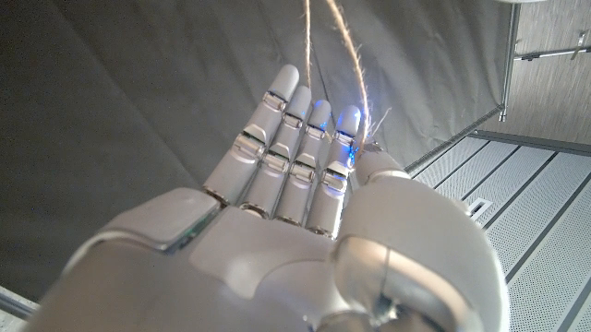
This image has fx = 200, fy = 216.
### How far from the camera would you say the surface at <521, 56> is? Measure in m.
1.517 meters

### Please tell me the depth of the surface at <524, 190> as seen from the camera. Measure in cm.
133.7 centimeters

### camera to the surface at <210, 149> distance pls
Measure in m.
0.457 meters

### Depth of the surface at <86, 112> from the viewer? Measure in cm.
35.3 centimeters

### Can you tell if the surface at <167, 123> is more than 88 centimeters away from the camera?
No

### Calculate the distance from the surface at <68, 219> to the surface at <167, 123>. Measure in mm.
250 millimeters

